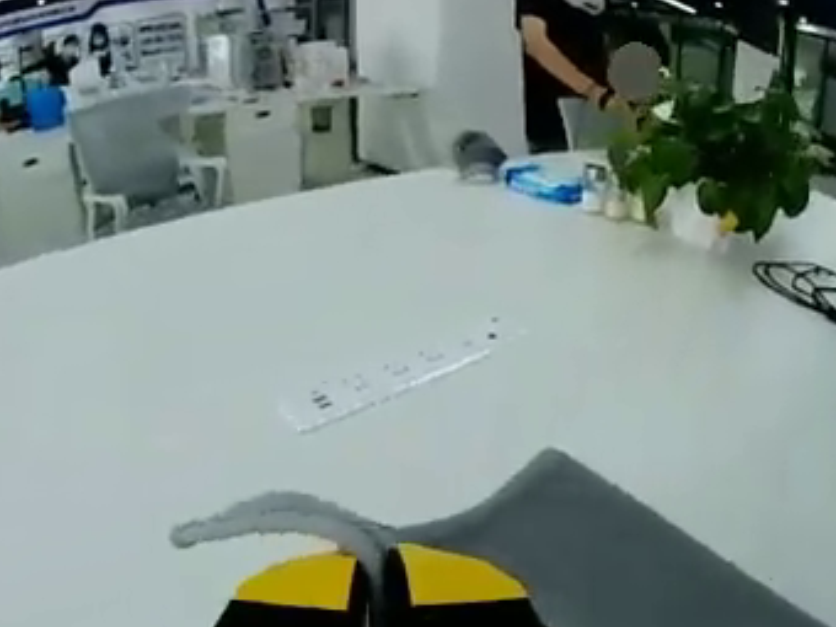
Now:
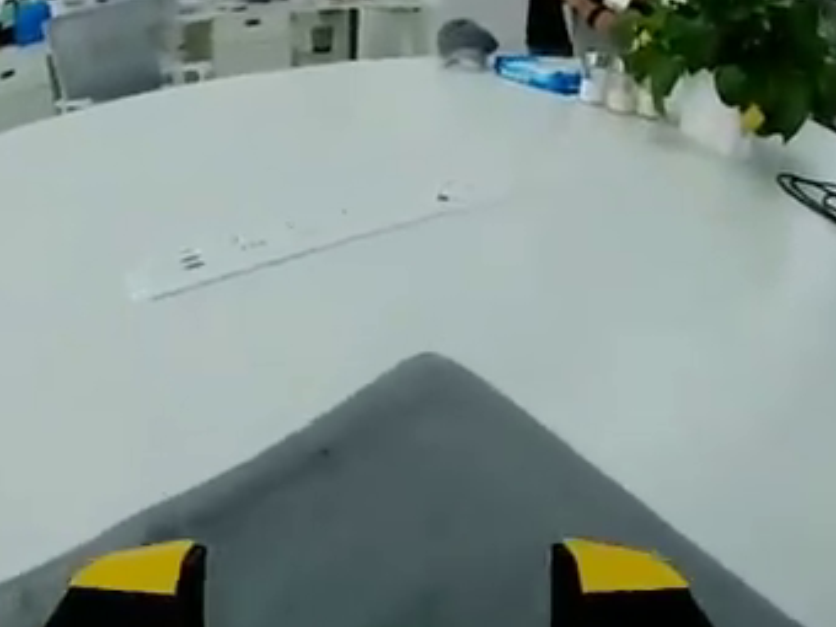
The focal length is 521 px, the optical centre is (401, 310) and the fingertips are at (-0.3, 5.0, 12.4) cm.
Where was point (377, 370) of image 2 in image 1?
[517, 466]
